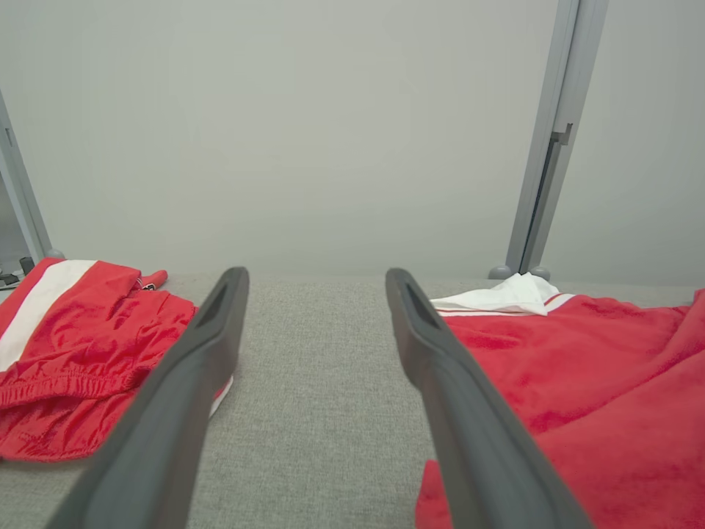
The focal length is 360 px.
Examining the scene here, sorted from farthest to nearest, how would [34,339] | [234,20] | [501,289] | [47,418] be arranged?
1. [234,20]
2. [501,289]
3. [34,339]
4. [47,418]

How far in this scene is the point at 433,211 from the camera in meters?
0.664

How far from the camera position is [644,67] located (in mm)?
544

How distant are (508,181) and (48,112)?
85.2cm

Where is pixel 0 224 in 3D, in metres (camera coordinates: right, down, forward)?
(-1.599, -0.181, 1.466)

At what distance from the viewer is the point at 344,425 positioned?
0.231 meters

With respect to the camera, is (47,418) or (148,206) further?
(148,206)

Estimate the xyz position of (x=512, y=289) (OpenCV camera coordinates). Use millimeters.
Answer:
(153, 25, 359)

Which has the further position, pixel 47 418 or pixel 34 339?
pixel 34 339

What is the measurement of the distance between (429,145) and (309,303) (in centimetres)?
38.8

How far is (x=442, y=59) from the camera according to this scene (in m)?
0.554

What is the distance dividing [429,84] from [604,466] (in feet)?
1.787

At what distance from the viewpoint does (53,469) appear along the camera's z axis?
0.198 metres

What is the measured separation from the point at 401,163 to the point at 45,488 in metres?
0.594

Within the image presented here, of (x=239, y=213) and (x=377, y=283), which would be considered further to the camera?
(x=239, y=213)

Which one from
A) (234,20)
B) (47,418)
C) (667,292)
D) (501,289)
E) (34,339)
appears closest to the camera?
(47,418)

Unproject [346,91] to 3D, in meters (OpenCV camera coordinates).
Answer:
(-0.010, -0.282, 0.580)

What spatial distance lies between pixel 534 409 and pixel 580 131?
1.750ft

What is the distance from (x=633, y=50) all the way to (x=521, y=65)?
6.33 inches

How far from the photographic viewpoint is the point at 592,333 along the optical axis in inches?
12.07

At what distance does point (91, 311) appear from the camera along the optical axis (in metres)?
0.294

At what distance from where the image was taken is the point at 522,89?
568mm

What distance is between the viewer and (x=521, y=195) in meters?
0.648
